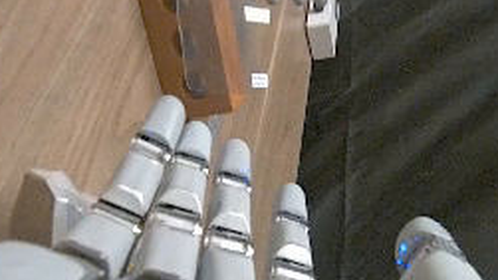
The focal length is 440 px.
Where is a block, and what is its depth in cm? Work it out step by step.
Pixel: (189, 30)
Endpoints: (150, 47), (234, 27)
Apparent size = sqrt((234 - 150)^2 + (47 - 27)^2) = 86 px
Real size: about 6.3 cm
Distance from the camera = focal length * real size / apparent size = 440 * 6.3 / 86 = 32.2 cm
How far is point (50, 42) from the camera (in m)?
0.232
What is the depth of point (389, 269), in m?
0.609
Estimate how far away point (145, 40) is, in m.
0.318
